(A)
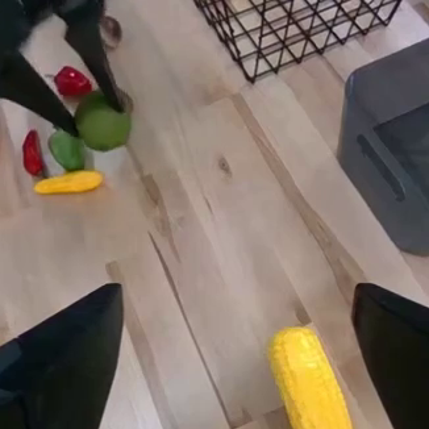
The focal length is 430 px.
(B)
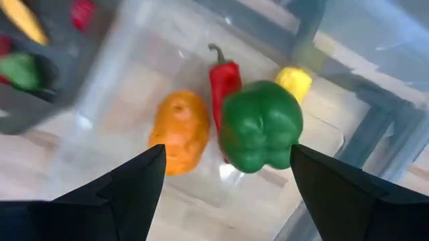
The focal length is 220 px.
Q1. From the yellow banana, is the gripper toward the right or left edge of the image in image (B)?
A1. Right

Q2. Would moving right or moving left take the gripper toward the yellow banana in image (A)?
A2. Right

